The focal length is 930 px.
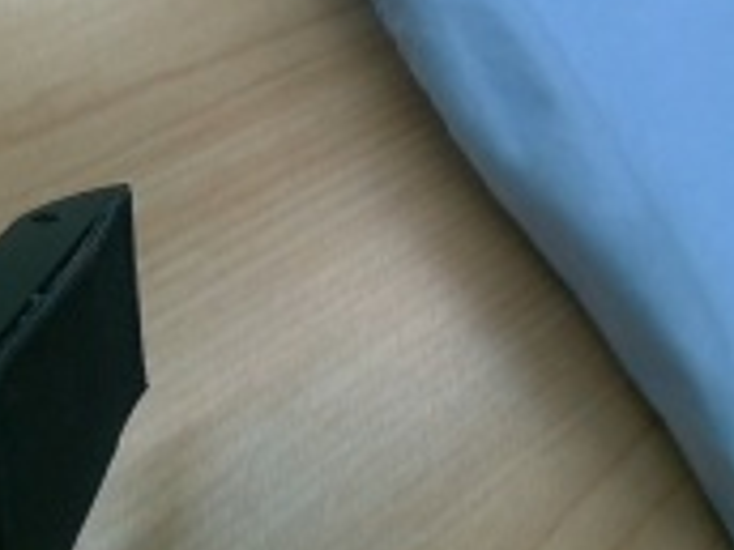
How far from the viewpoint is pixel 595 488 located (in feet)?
0.433

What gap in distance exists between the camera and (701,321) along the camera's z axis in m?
0.122

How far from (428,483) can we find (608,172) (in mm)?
49

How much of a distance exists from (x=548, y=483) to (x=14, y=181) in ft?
0.306

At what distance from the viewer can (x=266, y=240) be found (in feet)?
0.477

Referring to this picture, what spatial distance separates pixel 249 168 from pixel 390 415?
4.7 cm

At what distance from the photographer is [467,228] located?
0.150m

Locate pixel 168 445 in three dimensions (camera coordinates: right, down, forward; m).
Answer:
(-0.027, 0.023, 0.130)

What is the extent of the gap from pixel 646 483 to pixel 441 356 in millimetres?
34

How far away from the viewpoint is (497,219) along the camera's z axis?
15.1 centimetres

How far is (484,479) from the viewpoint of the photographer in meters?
0.131

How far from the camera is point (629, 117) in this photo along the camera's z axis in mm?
157

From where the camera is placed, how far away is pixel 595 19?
0.166m

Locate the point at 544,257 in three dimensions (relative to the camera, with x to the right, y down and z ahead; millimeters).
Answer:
(28, -3, 148)

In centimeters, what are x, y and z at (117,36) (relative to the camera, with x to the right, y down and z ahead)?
(-4.4, -4.2, 16.1)

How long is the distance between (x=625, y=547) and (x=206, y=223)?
0.077m

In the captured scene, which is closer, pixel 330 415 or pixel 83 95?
pixel 330 415

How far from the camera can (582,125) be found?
0.127 m

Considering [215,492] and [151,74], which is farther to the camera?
[151,74]

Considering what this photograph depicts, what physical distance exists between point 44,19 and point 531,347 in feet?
0.335
